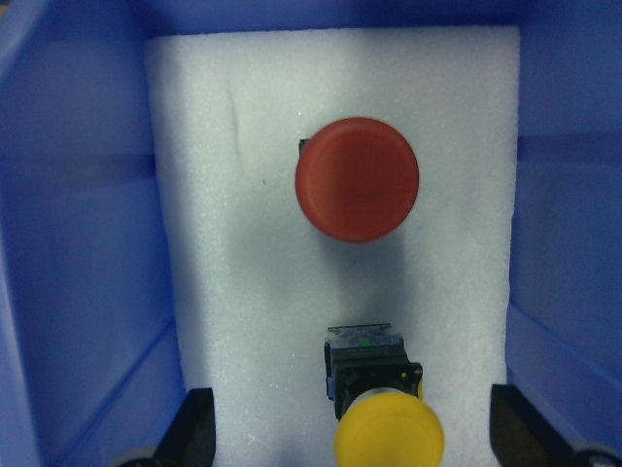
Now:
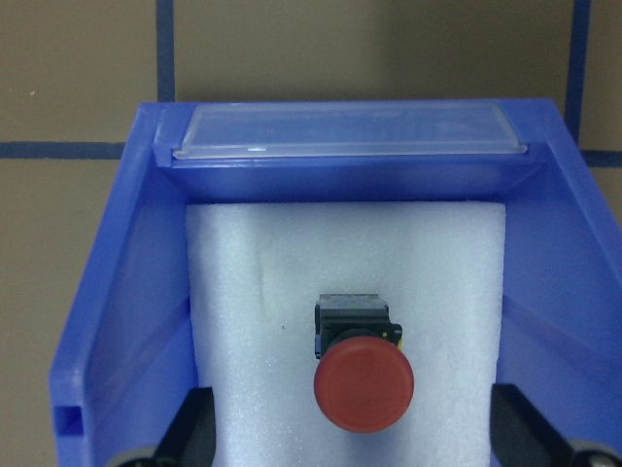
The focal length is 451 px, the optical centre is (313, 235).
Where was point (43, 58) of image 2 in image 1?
out of view
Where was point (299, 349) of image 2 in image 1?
[284, 209]
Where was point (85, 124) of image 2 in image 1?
out of view
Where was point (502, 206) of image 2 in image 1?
[516, 28]
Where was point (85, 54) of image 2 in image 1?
out of view
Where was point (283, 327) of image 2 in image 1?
[264, 182]
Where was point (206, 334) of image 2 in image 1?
[174, 193]
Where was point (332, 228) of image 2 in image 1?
[318, 59]
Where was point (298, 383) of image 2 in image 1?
[284, 250]
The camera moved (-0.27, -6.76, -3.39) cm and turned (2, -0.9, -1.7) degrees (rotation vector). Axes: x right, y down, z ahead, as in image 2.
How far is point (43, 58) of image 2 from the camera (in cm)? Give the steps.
Same point in image 1: out of view, so can't triangulate
Depth by eye ~ 25.6 cm
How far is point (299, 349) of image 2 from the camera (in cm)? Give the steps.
Same point in image 1: (284, 209)
Lens distortion: small
Without the rotation = (284, 209) rotated by (-2, 0.9, 1.7) degrees = (292, 224)
Parallax in y = 224 - 349 = -125 px
Pixels from centre = 224 - 235 = -11 px
Depth = (focal length * move down - pixels from centre * move ahead) / parallax = (451 * (-6.76) - (-11) * (-3.39)) / (-125) = (-3048.76 - 37.29) / (-125) = -3086.05 / (-125) = 24.7 cm
